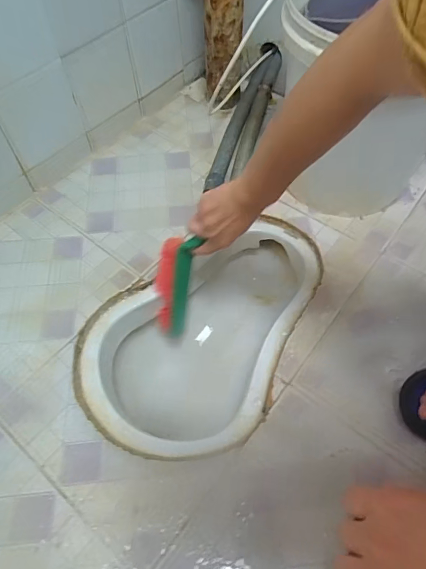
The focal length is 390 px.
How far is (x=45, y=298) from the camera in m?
0.641

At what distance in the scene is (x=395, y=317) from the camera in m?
0.605

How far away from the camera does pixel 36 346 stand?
595 mm

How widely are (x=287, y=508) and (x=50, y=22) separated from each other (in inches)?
31.70

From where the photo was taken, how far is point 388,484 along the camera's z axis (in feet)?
1.585

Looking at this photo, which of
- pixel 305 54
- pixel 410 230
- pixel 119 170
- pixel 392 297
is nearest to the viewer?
pixel 305 54

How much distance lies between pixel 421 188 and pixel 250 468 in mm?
605

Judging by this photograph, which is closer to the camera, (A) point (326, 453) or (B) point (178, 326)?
(A) point (326, 453)

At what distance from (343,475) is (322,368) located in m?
0.142

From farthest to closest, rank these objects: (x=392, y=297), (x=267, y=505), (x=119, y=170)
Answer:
(x=119, y=170) → (x=392, y=297) → (x=267, y=505)

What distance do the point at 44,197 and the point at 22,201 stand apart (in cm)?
4.1

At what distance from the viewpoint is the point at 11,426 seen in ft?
1.727

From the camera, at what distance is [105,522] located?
467 mm

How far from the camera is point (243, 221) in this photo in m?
0.515

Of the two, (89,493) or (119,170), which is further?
(119,170)

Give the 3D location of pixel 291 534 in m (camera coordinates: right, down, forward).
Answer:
(0.093, 0.293, 0.456)

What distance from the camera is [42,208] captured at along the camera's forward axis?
2.469 ft

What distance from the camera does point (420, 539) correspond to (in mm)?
218

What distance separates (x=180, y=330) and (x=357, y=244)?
354 millimetres

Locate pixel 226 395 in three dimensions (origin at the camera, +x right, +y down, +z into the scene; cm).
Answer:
(2.5, 21.5, 75.1)

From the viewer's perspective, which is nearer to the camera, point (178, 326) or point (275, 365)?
point (275, 365)

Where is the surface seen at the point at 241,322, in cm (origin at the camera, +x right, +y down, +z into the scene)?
(5.6, 7.3, 75.5)

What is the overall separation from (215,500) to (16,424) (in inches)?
11.19
